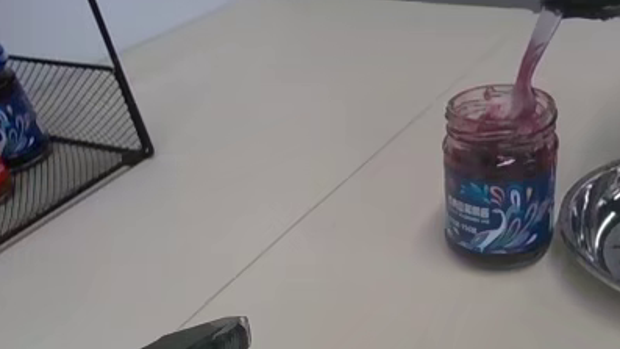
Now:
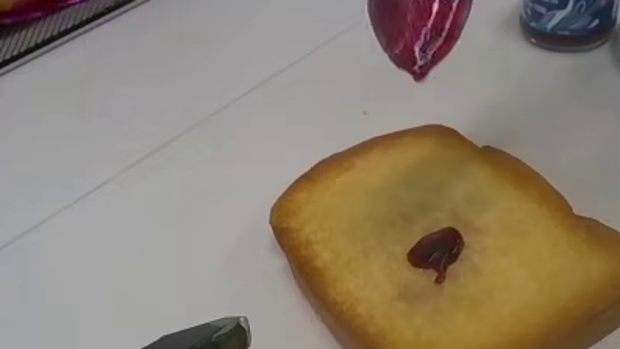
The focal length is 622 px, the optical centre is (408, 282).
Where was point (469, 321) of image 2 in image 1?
out of view
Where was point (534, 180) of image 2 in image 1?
out of view
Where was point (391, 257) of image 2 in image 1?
out of view
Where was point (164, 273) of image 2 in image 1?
out of view
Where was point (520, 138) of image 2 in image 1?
out of view
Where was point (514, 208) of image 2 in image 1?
out of view
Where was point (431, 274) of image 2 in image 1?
out of view
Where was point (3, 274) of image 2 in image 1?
out of view
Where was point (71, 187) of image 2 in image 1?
out of view
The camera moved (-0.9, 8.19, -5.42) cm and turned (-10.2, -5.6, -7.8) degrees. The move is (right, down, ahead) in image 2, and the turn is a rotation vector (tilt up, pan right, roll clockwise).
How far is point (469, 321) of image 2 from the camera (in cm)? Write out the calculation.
Same point in image 1: out of view, so can't triangulate
Depth ≈ 20.8 cm
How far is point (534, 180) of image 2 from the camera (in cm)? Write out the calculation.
Same point in image 1: out of view, so can't triangulate
Depth ≈ 25.4 cm
